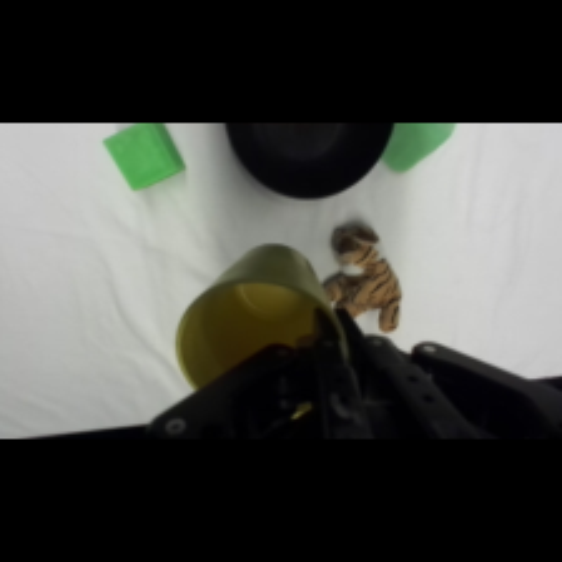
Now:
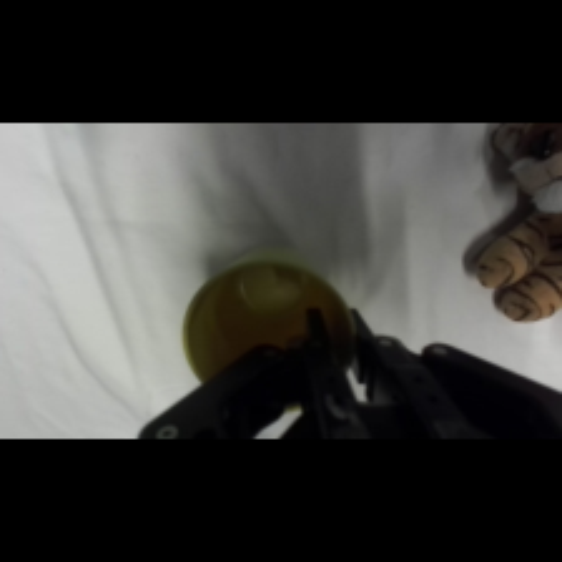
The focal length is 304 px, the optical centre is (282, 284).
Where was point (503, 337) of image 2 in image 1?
hidden
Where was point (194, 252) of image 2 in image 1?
[190, 266]
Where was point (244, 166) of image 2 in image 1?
[220, 231]
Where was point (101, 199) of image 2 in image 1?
[147, 236]
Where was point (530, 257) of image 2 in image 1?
[343, 290]
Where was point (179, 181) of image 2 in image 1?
[187, 233]
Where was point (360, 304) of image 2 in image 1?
hidden
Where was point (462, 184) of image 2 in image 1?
[321, 253]
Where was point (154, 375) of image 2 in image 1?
[158, 326]
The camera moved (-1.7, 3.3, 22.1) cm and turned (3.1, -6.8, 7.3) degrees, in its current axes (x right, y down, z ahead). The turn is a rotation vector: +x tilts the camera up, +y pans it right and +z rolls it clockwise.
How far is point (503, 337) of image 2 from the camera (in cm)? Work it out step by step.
In image 1: hidden, so can't triangulate
Estimated depth ≈ 23.0 cm
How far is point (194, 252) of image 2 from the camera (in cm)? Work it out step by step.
In image 1: (190, 266)
Lens distortion: small
Without the rotation = (190, 266) rotated by (-3.1, 6.8, -7.3) degrees = (228, 292)
Shift in y = 292 − 252 = 40 px
Pixels from centre = 292 − 284 = 8 px
Depth = (focal length × move down − pixels from centre × move ahead) ÷ shift = (304 × 3.3 − 8 × 22.1) ÷ 40 = (1003.2 − 176.8) ÷ 40 = 826.4 ÷ 40 = 20.7 cm
